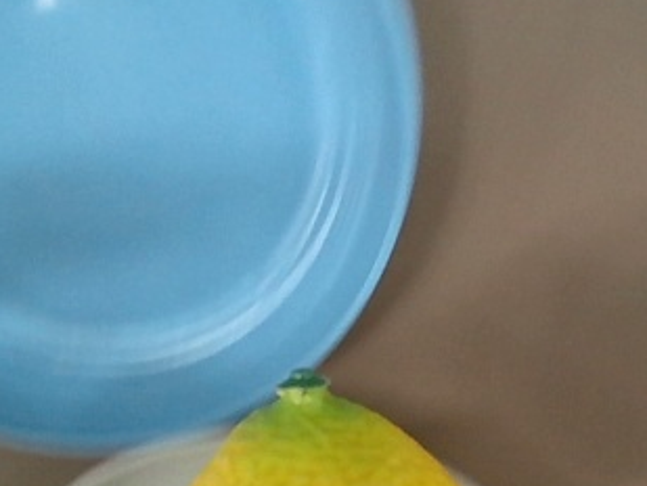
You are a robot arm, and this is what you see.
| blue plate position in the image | (49, 120) |
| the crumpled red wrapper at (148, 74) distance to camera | crumpled red wrapper not visible |
